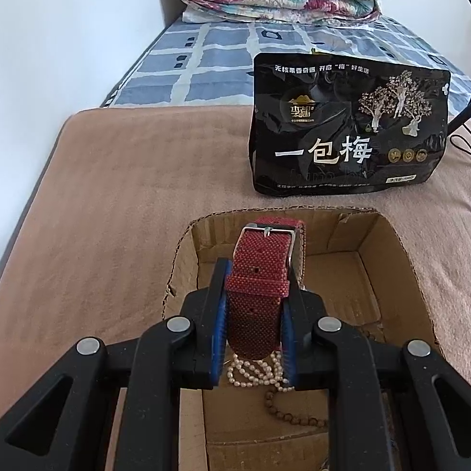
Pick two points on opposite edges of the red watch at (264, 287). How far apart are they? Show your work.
Real size ≈ 2.1 cm
Edge pixels: (227, 276), (288, 294)
Size in pixels = √((288 − 227)² + (294 − 276)²) = 64 px
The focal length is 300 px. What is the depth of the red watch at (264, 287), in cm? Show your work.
Depth = focal length × real size ÷ size in pixels = 300 × 2.1 ÷ 64 = 9.8 cm
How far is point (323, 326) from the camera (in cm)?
7.5
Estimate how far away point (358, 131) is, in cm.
29.8
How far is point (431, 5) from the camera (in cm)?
115.9
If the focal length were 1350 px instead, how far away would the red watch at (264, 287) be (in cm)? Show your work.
Depth = focal length × real size ÷ size in pixels = 1350 × 2.1 ÷ 64 = 44.3 cm
